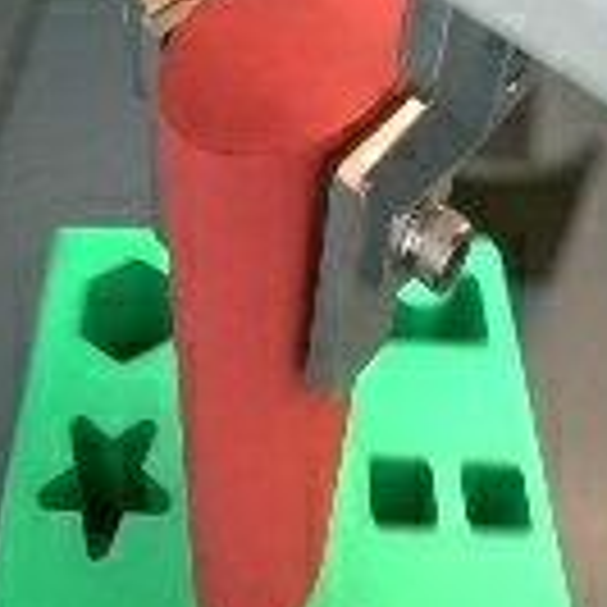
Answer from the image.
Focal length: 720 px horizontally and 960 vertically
- Which is further off, the surface at 490,212 or the surface at 134,522?
a) the surface at 490,212
b) the surface at 134,522
- a) the surface at 490,212
- For this image, determine the depth of the surface at 381,29.
a) 0.034 metres
b) 0.133 metres
c) 0.067 metres
d) 0.017 metres
- b) 0.133 metres
- Say which is nearer to the lens: the surface at 6,162 or the surface at 476,303.
a) the surface at 476,303
b) the surface at 6,162
- a) the surface at 476,303
